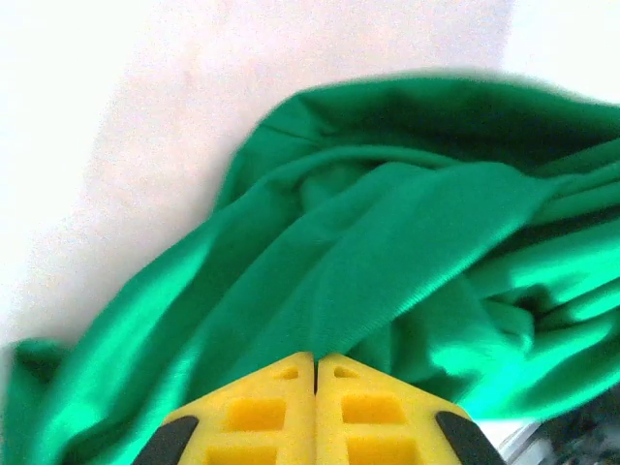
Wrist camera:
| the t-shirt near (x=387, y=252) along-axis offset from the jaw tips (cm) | 2.9 |
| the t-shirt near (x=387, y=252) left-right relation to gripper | right |
